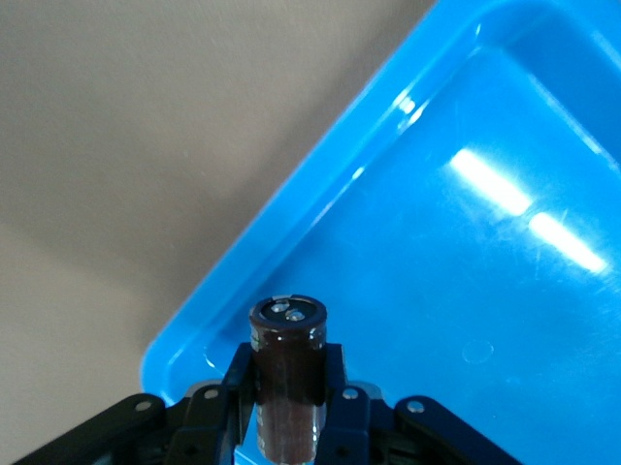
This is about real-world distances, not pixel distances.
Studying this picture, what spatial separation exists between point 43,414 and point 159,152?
19.1 centimetres

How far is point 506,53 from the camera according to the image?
155mm

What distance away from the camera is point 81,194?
0.192 metres

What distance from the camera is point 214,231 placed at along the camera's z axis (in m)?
0.193

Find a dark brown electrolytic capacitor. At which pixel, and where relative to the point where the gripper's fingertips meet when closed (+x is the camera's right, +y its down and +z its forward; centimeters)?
(288, 372), offset (0.1, -1.1, -2.4)

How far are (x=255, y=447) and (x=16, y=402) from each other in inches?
6.30

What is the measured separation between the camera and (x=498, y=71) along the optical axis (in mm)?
159

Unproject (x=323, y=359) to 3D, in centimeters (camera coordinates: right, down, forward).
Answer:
(0.4, 4.8, 14.7)

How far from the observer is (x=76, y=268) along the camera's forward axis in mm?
205

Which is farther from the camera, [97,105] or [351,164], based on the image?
[97,105]

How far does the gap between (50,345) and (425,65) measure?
0.819ft

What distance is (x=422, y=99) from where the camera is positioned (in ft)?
0.530

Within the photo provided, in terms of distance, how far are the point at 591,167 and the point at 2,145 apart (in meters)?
0.282

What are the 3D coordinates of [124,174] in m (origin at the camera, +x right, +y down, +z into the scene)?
(-0.095, -0.031, 0.187)

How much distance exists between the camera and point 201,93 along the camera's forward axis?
17.3cm

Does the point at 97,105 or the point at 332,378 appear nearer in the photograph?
the point at 332,378

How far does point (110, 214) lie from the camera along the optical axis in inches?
7.64
